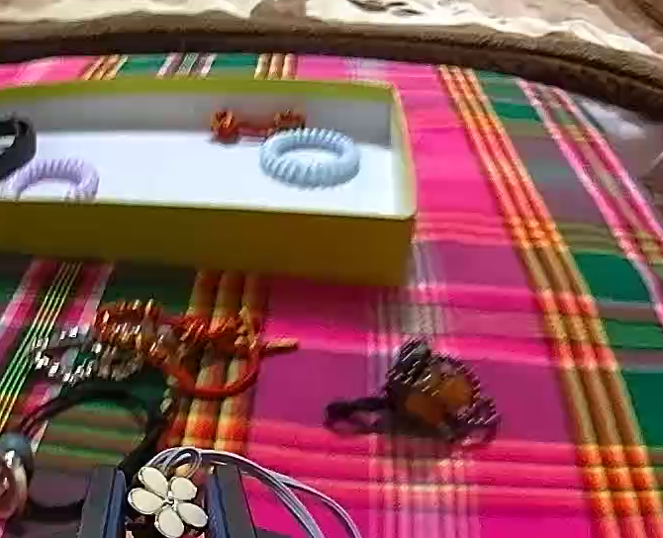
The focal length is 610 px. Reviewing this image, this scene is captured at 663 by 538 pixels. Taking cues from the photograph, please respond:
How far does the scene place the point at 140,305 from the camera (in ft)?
0.676

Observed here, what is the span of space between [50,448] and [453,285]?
171 mm

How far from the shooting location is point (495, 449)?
19.1 centimetres

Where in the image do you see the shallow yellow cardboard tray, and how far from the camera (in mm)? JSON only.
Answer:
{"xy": [125, 237], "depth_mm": 241}

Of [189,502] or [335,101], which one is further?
[335,101]

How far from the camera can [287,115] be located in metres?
0.351

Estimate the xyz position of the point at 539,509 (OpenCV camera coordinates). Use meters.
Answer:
(0.069, 0.071, 0.172)

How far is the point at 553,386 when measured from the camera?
21.5cm

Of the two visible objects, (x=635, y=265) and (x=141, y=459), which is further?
(x=635, y=265)

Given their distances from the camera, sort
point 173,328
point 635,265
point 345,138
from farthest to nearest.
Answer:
point 345,138 → point 635,265 → point 173,328

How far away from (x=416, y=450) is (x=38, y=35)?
64.2 cm

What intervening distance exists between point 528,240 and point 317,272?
11.2 centimetres

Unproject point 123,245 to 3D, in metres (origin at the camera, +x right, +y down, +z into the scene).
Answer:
(-0.086, -0.010, 0.245)

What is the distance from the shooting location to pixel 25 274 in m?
0.243

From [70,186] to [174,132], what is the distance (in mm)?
82

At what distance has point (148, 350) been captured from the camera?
0.659 feet

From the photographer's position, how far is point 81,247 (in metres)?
0.246

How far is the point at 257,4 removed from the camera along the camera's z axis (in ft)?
2.857
